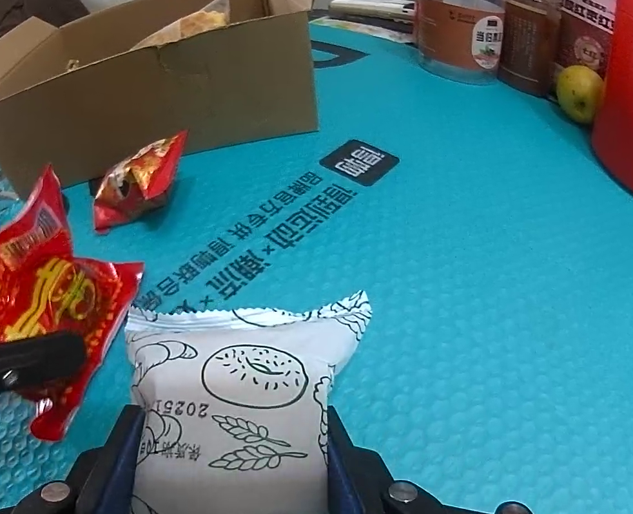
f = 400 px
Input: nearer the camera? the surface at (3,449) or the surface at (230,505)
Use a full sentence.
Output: Of the surface at (3,449) and the surface at (230,505), the lower depth value goes to the surface at (230,505).
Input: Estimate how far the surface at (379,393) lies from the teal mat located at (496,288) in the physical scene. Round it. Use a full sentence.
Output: The teal mat located at (496,288) and the surface at (379,393) sit about 0.08 meters from each other.
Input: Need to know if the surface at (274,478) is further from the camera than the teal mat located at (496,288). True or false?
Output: false
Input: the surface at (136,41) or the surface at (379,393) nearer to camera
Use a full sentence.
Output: Out of the surface at (136,41) and the surface at (379,393), closest to the camera is the surface at (379,393).
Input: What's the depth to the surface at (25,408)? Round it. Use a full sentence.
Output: Relative to the camera, the surface at (25,408) sits at a depth of 0.14 meters.
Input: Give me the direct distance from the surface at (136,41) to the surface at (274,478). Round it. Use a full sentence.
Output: The actual distance between the surface at (136,41) and the surface at (274,478) is close to 0.46 meters.
